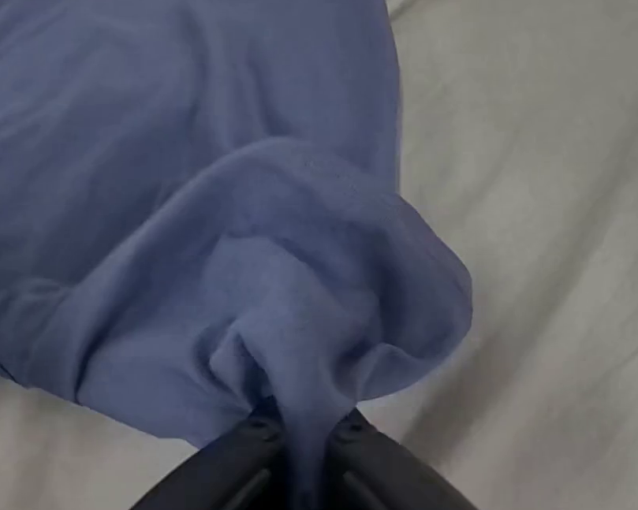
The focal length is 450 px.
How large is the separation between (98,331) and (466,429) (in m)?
0.140

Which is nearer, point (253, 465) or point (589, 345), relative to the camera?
point (253, 465)

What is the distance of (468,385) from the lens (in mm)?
159

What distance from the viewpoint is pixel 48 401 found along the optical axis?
0.172 meters

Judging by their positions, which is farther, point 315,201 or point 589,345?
point 589,345

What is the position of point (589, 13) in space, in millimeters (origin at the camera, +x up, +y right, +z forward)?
(181, 212, 271)

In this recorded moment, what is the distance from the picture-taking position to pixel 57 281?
19.6 cm

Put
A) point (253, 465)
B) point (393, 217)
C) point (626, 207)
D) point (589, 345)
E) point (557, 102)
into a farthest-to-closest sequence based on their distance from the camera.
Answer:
1. point (557, 102)
2. point (626, 207)
3. point (589, 345)
4. point (393, 217)
5. point (253, 465)

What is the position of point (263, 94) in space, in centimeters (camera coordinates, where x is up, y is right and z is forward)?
(9.0, -3.1, 24.0)

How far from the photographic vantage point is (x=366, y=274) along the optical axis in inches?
5.39

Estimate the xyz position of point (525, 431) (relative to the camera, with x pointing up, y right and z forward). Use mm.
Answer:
(-66, 75, 147)

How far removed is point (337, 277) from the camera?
136mm

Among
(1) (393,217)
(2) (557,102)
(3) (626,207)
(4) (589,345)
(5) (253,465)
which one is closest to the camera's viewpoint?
(5) (253,465)

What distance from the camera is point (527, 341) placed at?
16.4 centimetres

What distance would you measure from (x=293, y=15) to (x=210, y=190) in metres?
0.198

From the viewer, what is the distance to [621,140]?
0.206m

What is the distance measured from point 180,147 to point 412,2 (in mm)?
207

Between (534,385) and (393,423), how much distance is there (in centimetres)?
5.5

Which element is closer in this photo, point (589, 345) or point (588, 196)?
point (589, 345)

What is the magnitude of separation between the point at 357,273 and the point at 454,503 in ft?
0.261

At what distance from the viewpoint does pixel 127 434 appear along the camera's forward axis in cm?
16.3

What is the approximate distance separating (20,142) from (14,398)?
0.171 meters

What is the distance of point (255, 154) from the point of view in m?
0.137
